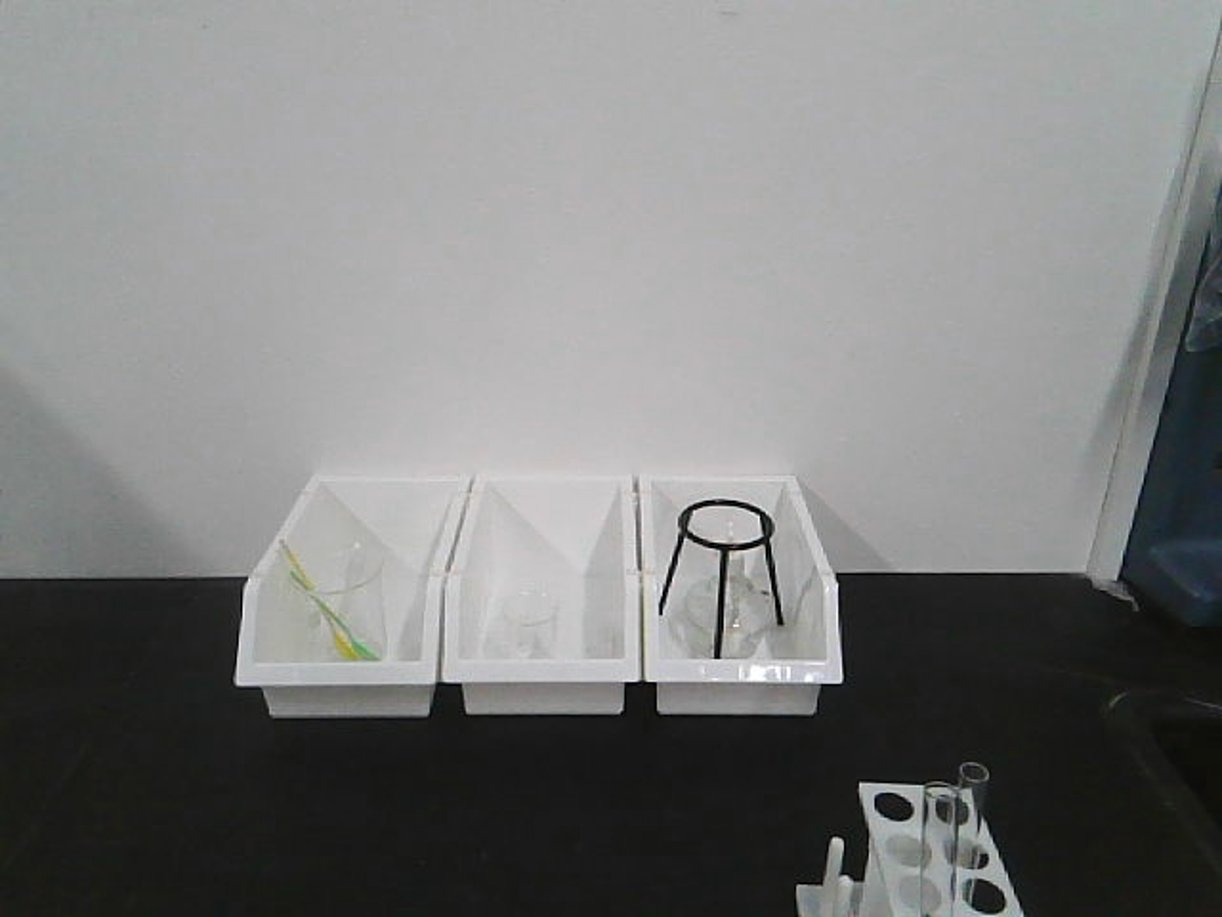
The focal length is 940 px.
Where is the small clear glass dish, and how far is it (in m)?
(526, 625), 0.854 m
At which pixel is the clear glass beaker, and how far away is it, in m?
(342, 574), 0.928 m
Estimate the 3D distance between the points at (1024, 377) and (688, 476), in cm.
33.0
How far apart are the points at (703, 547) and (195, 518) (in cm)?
50.8
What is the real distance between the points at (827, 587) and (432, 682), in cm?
32.2
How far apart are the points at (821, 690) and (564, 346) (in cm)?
37.5
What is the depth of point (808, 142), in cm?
79.3
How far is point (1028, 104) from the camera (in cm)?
78.3
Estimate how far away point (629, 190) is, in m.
0.81
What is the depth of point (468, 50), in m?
0.76
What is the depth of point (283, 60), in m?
0.77
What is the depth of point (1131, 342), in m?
0.86
